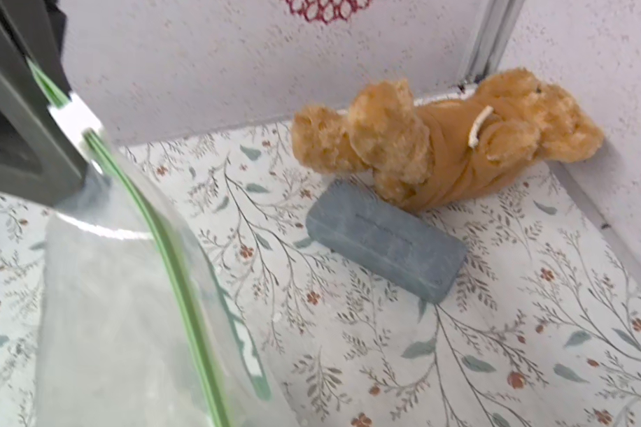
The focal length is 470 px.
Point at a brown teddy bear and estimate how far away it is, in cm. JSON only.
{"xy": [442, 140], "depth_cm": 46.2}
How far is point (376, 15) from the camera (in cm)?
63.8
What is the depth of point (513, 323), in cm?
47.3
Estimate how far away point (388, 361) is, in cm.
45.1
